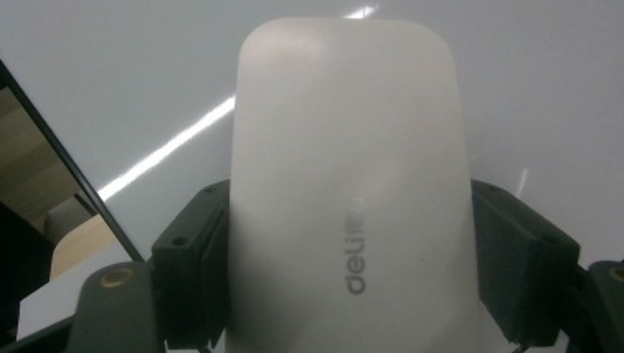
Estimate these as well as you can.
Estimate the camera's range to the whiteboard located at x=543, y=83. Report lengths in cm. around 15.5 cm
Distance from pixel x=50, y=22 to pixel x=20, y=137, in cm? around 139.3 cm
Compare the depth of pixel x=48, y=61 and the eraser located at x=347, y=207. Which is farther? pixel x=48, y=61
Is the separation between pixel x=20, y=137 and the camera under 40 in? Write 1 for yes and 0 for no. 0
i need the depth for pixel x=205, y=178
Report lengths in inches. around 5.3 in
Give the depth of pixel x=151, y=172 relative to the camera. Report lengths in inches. around 5.3 in
